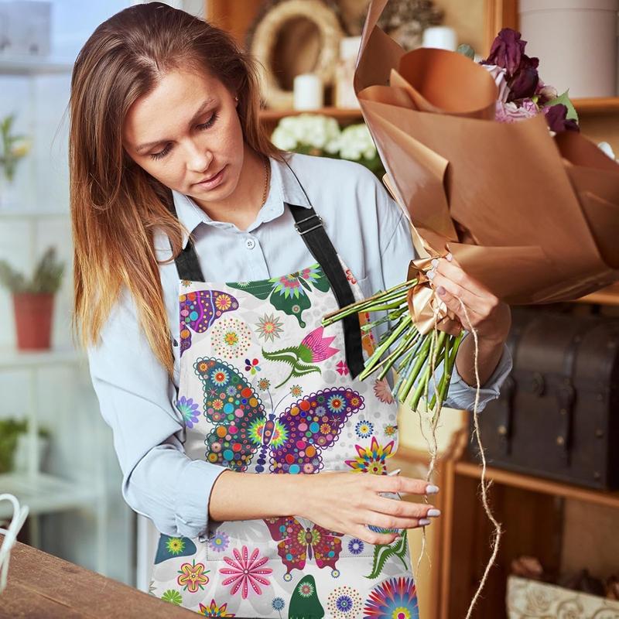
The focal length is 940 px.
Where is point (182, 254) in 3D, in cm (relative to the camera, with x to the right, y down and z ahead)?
(-21, -9, 155)

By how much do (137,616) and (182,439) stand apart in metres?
0.49

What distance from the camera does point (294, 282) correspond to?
1.56 m

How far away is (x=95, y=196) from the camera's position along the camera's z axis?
156 cm

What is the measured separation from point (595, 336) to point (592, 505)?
2.30ft

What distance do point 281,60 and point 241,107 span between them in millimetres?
1641

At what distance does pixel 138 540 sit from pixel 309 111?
1.48 meters

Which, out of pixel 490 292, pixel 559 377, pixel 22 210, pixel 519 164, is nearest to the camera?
pixel 519 164

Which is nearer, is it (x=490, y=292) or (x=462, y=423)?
(x=490, y=292)

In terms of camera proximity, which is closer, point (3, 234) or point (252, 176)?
point (252, 176)

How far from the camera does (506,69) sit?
3.70ft

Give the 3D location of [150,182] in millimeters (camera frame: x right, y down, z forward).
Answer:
(-273, -219, 1619)

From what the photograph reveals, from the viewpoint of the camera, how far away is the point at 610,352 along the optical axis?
2.38 meters

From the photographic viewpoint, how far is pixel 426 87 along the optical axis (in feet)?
3.44

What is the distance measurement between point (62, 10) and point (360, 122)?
0.99 m

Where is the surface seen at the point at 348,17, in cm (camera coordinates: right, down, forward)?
(13, -98, 315)

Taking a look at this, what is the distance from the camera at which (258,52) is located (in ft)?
9.84

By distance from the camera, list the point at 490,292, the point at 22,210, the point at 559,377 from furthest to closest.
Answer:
the point at 22,210
the point at 559,377
the point at 490,292

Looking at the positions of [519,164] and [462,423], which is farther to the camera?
[462,423]

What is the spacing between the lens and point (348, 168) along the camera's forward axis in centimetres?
161

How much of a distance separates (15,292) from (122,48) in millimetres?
1648

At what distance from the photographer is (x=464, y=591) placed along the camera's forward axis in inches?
109

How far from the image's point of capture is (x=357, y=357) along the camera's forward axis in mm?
1569
